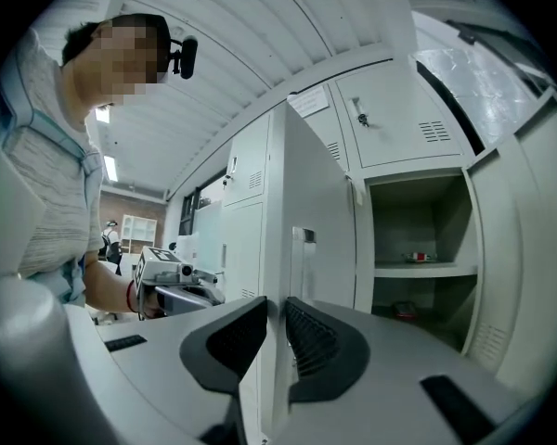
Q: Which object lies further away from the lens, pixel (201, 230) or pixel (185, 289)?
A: Pixel (201, 230)
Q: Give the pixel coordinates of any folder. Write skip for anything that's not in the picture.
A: skip
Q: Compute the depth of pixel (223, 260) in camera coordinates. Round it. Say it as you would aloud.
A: Fifty-nine centimetres
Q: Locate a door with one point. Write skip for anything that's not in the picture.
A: (311, 185)
